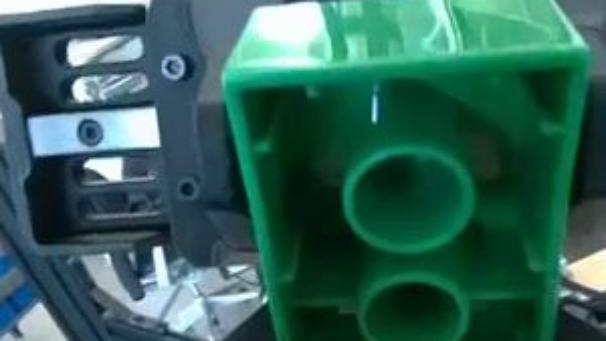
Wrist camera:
Find the distance between pixel [152, 212] and the camera.
=> Roughly 0.157 meters.
For my depth test, please say which of pixel [148, 128] and pixel [336, 69] is the farther object.
=> I think pixel [148, 128].
From where this photo was taken, how far away is pixel [491, 160]?
=> 0.076 meters, roughly.
